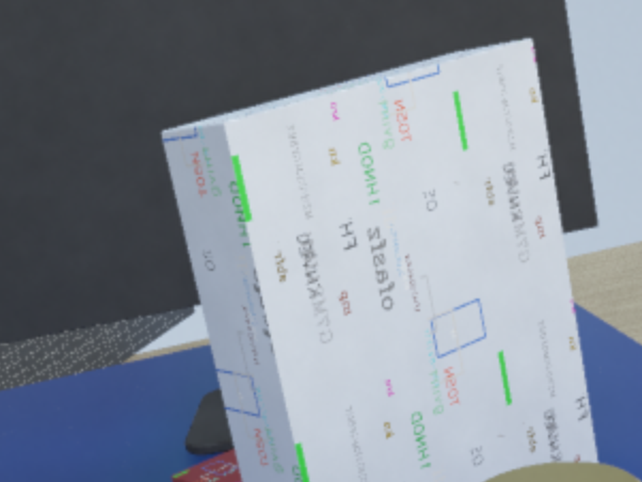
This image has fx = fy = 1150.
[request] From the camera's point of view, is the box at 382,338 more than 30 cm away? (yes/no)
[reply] yes
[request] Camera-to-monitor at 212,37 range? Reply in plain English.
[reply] The camera sees the monitor at 212,37 at a depth of 100.4 cm.
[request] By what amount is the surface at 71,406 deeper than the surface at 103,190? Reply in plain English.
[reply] The front-to-back separation from the surface at 103,190 back to the surface at 71,406 is 20.1 cm.
